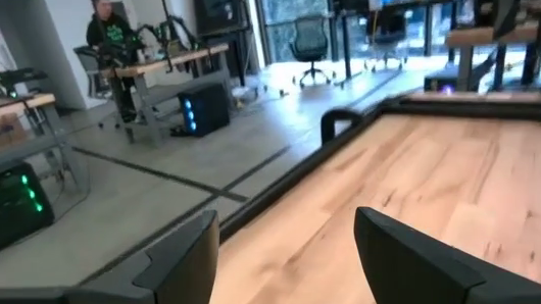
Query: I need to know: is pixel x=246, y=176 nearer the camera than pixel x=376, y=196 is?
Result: nope
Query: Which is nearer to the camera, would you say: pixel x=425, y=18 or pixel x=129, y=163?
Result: pixel x=129, y=163
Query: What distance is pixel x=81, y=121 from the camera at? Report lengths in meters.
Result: 4.90 m
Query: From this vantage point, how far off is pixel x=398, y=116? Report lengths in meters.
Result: 0.78 m
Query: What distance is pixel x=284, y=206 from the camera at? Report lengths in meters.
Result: 0.50 m
